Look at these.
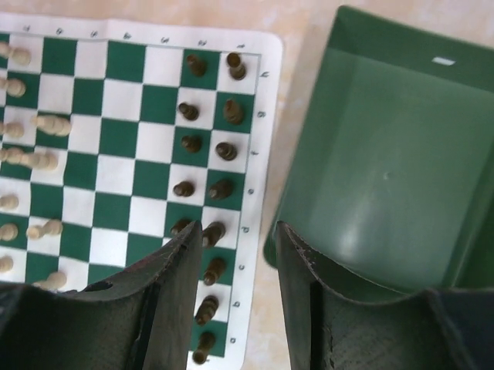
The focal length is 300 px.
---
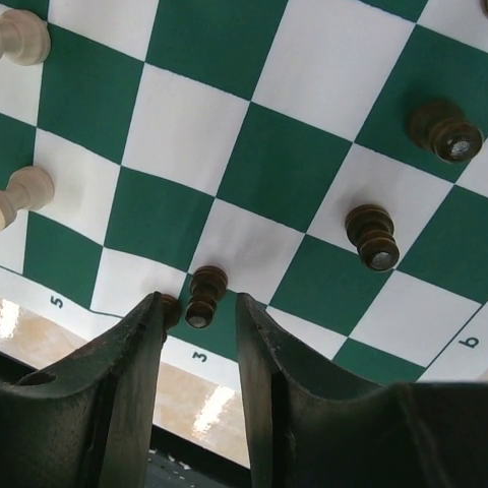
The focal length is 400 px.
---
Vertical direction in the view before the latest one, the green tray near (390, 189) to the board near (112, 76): up.
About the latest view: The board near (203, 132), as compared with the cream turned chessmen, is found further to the right in the image.
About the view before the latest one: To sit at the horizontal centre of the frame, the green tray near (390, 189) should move left.
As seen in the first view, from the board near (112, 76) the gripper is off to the right.
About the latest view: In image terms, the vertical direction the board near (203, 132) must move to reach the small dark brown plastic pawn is down.
